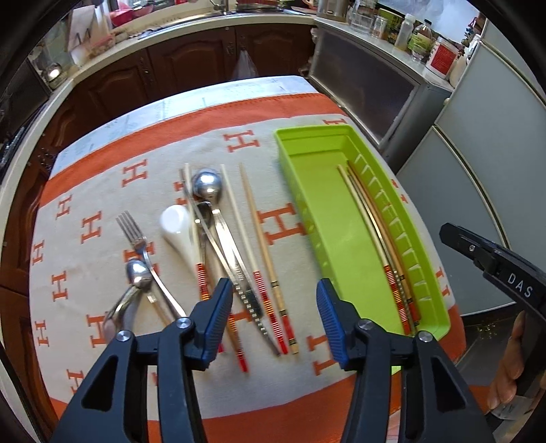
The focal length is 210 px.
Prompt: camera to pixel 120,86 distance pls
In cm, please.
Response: 54.4

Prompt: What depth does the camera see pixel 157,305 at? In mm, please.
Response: 192

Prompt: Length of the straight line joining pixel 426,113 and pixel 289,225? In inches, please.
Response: 23.5

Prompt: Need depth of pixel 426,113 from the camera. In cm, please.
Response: 42.9

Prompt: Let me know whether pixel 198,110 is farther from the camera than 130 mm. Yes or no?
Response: yes

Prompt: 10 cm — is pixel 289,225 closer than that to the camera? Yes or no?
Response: no

